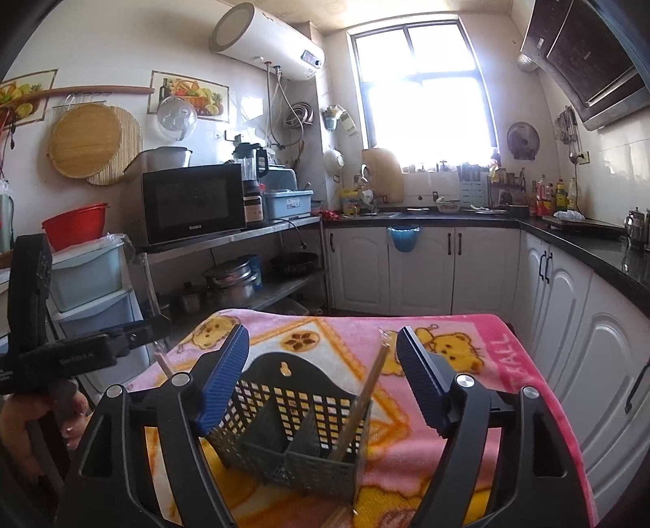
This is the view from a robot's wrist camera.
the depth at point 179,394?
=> 68 millimeters.
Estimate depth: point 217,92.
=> 1203 millimeters.
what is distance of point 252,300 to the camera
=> 1189 millimeters.
